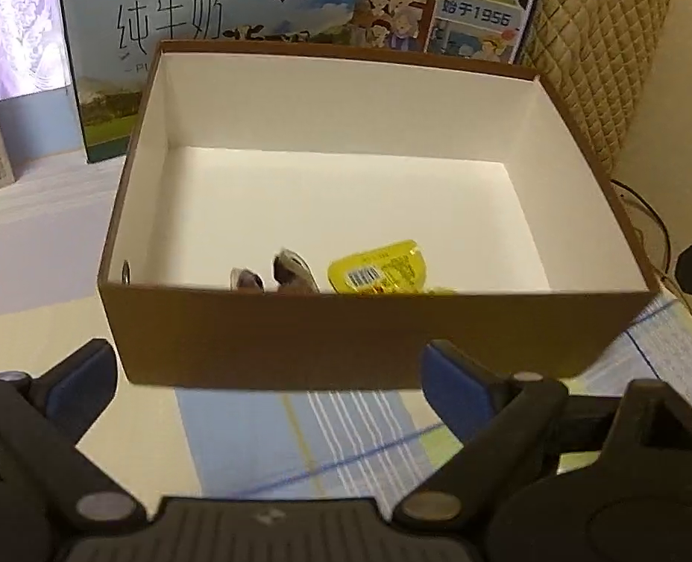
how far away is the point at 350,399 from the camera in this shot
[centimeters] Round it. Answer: Estimated at 38 cm.
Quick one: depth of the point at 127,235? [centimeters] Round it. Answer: I'd estimate 33 cm.
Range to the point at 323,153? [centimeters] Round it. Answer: It's about 53 cm away.
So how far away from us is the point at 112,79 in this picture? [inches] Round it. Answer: Roughly 16 in.
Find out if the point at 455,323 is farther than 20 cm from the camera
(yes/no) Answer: Yes.
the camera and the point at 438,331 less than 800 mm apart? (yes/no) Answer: Yes.
